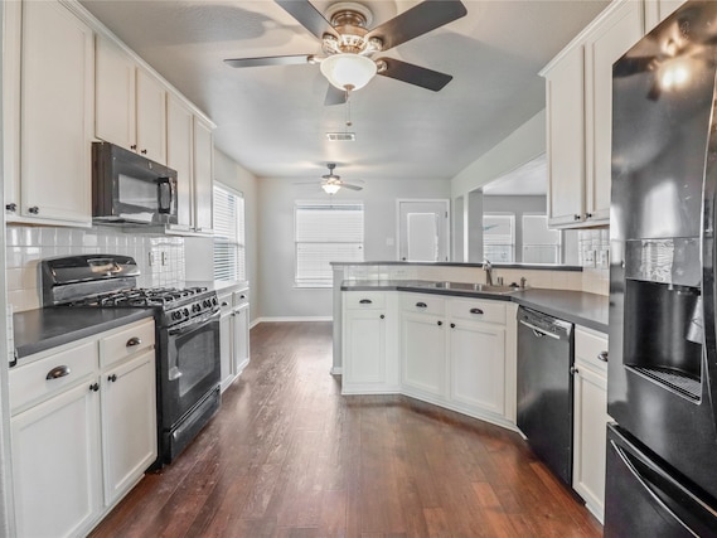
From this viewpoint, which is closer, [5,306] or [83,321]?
[5,306]

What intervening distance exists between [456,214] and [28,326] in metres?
5.86

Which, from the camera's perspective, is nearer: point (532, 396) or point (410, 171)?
point (532, 396)

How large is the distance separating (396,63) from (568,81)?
107cm

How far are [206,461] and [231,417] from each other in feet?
1.92

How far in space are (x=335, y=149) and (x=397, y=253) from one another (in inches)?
97.5

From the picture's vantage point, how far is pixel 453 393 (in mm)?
2816

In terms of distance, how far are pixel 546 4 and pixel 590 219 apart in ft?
3.67

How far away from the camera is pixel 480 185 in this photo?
523cm

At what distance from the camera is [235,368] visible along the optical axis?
3.45m

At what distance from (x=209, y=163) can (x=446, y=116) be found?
86.2 inches

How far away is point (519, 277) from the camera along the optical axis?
3099 mm

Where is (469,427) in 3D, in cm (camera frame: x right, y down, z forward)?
(74, 105, 258)

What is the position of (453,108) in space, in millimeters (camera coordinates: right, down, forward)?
(812, -1370, 3340)

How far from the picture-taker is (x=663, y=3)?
1.55m

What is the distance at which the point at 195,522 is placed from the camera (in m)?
1.73

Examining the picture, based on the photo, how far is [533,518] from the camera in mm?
1710

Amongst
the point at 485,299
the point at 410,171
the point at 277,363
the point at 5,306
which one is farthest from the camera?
the point at 410,171

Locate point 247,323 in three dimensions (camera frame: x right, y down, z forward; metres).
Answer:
(-1.08, 0.53, 3.85)

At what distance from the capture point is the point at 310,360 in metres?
4.22

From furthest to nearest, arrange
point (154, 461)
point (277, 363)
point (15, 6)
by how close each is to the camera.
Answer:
point (277, 363) → point (154, 461) → point (15, 6)

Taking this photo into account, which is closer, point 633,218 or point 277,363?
point 633,218

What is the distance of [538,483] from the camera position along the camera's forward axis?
1.97m
